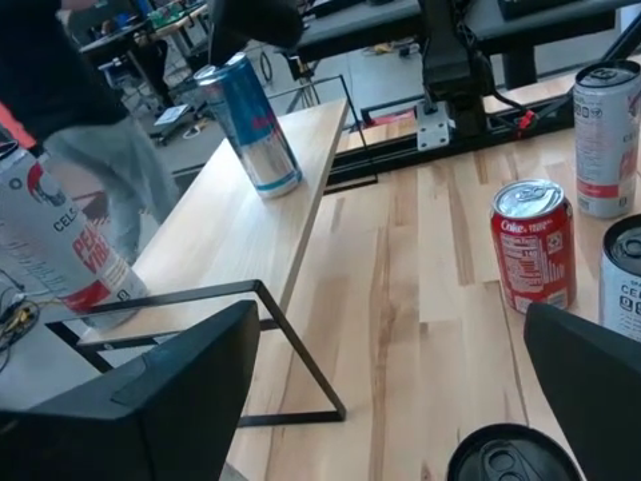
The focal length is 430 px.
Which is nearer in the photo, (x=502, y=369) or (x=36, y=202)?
(x=36, y=202)

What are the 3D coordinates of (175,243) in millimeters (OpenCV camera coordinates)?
(-150, 3, 463)

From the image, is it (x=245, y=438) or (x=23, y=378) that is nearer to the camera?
(x=245, y=438)

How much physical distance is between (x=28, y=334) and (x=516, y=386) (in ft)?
9.27

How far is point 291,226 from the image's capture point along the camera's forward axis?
405 millimetres

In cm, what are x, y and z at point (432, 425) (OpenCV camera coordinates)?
(9.5, 15.8, 36.0)

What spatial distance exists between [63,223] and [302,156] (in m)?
0.26

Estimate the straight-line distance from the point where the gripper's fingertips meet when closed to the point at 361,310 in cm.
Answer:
39.2

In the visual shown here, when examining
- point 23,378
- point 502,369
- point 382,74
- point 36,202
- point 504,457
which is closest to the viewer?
point 504,457

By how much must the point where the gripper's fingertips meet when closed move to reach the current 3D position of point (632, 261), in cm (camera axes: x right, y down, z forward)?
(15.6, -0.9, 12.0)

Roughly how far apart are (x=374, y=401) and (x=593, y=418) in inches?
13.44

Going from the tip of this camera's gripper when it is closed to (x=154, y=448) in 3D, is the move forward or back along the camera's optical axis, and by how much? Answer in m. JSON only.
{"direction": "back", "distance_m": 0.046}

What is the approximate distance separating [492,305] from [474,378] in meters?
0.09

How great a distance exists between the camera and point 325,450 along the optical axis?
14.99 inches

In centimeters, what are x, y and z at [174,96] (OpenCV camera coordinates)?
(-150.0, -148.4, 459.6)

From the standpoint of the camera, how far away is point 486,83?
606 millimetres

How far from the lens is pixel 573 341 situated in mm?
82

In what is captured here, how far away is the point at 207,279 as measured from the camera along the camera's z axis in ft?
1.28

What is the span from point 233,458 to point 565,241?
357 mm

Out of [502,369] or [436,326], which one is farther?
[436,326]

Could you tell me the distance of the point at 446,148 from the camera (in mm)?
668

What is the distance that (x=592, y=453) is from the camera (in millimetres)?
78

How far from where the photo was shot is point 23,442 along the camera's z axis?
42 millimetres

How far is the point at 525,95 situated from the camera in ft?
2.38

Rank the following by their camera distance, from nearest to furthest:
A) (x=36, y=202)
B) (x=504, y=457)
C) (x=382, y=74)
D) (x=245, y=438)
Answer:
(x=504, y=457)
(x=36, y=202)
(x=245, y=438)
(x=382, y=74)

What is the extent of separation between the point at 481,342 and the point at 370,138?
507 millimetres

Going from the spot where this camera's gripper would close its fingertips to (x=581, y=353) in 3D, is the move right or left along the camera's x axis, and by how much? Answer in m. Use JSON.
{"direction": "right", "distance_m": 0.032}
